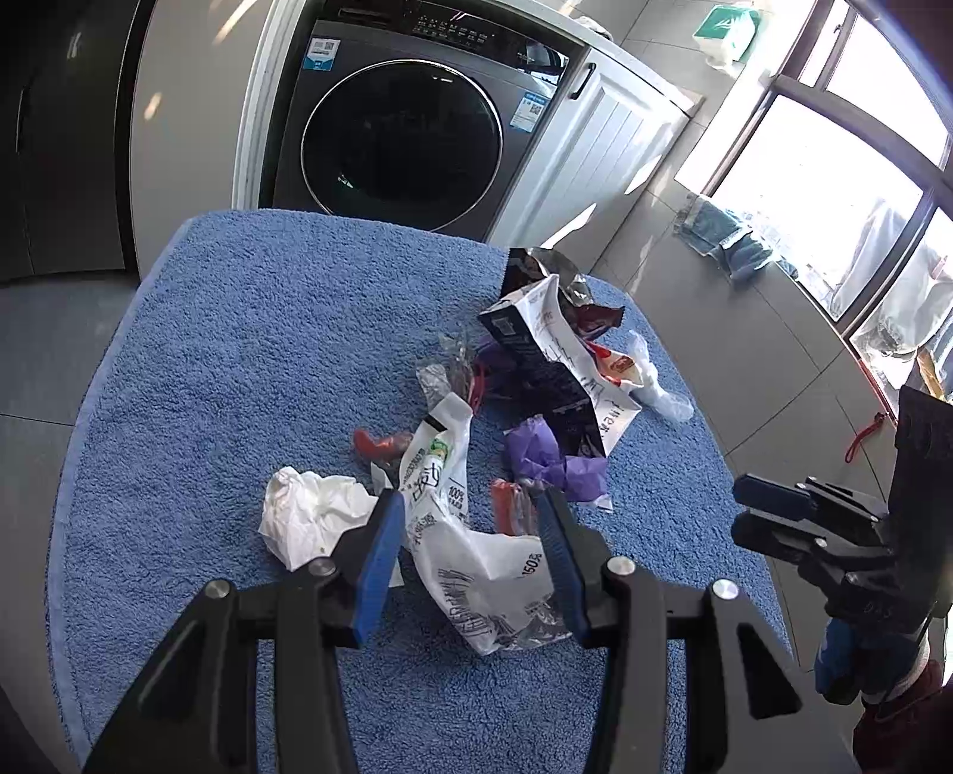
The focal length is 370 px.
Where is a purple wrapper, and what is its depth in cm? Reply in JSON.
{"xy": [552, 458], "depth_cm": 21.7}
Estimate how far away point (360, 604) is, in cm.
6.8
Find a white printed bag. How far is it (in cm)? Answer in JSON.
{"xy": [476, 564], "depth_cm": 12.5}
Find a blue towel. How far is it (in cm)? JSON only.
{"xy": [238, 357], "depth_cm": 20.8}
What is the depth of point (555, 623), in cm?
13.0
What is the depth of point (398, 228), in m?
0.370
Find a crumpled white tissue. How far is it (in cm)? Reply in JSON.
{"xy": [308, 518], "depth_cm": 13.9}
